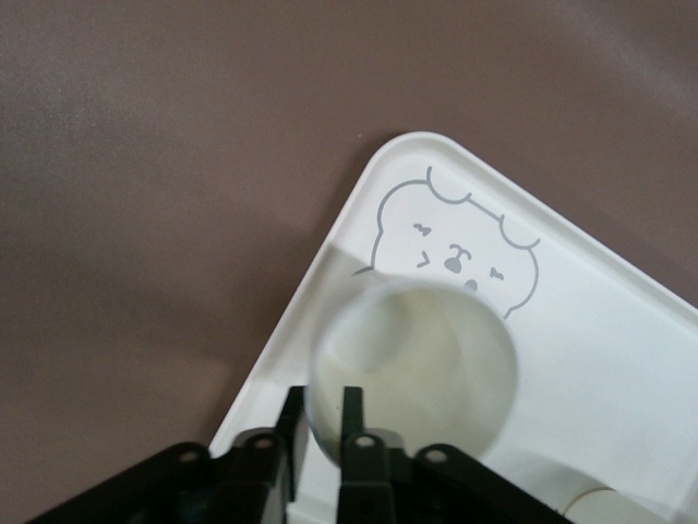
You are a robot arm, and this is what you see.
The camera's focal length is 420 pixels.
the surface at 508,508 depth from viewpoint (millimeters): 91
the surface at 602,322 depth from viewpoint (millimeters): 250
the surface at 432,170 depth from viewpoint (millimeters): 218
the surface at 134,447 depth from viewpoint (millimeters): 209
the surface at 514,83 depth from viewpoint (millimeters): 228
